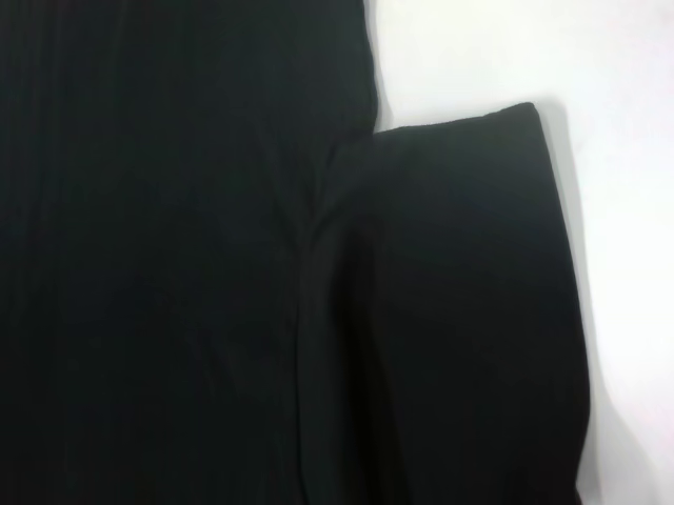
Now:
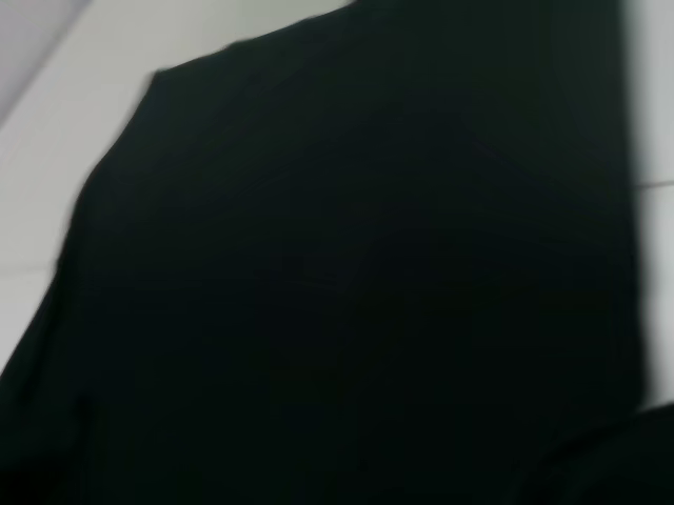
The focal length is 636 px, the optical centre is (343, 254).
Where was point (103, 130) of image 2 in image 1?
out of view
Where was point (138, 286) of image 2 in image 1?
out of view
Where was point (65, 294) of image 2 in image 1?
out of view
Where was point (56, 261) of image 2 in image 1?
out of view
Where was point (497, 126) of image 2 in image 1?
out of view
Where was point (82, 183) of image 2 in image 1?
out of view
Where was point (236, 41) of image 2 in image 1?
out of view
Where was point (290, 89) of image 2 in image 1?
out of view
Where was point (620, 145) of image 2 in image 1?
out of view
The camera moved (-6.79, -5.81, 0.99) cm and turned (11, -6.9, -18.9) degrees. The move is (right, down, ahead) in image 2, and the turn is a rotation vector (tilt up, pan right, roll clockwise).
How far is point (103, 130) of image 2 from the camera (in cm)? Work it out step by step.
In image 1: out of view, so can't triangulate
Depth by eye: about 73.3 cm
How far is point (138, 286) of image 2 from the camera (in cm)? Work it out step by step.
In image 1: out of view, so can't triangulate
Depth by eye: about 51.4 cm
